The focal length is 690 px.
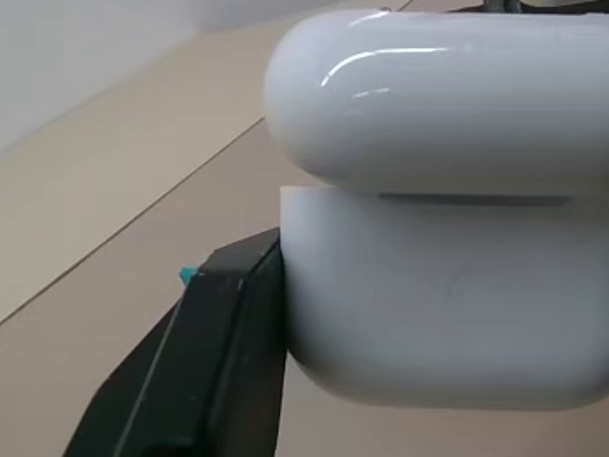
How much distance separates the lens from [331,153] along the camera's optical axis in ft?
0.249

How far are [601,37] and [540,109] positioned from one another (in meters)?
0.011

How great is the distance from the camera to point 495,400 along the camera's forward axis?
8.5cm

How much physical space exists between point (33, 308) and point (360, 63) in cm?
34.0

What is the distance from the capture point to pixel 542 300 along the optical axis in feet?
0.269

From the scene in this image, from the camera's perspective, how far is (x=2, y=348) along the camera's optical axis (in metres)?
0.346

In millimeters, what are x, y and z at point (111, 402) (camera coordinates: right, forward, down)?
(-18, 68, 17)

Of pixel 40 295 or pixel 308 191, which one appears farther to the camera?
pixel 40 295

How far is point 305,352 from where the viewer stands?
0.299 ft

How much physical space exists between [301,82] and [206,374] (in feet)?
0.106

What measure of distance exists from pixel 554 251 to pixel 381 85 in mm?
30

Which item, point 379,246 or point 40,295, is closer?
point 379,246

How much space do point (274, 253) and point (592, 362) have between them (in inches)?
1.67

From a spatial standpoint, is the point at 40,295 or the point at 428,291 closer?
the point at 428,291

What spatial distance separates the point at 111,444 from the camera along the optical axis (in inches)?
2.56

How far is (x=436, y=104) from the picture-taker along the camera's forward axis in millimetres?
71

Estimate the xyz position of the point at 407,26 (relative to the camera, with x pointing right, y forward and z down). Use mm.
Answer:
(11, 74, -22)

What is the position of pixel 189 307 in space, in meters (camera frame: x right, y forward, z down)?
(-0.012, 0.076, 0.008)

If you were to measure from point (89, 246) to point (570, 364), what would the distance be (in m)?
0.381

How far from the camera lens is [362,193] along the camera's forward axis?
85mm

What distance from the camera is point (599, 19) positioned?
0.073 meters
